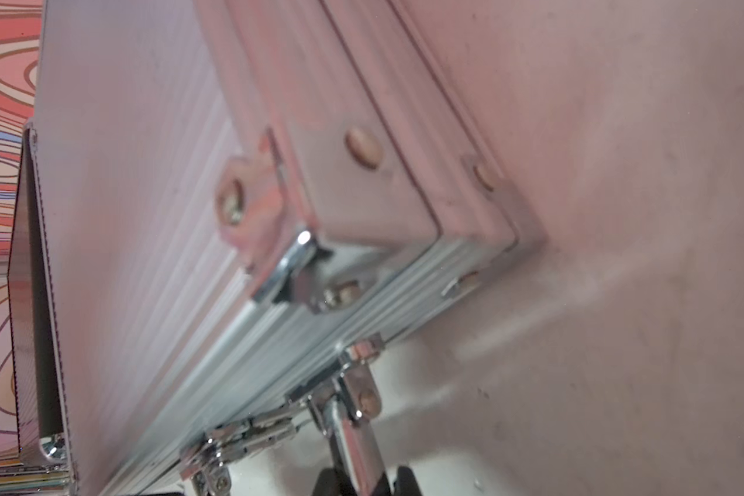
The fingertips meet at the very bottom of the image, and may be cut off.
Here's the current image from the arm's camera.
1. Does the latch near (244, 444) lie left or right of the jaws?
Left.
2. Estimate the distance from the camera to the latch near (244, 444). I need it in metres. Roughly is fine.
About 0.12 m.
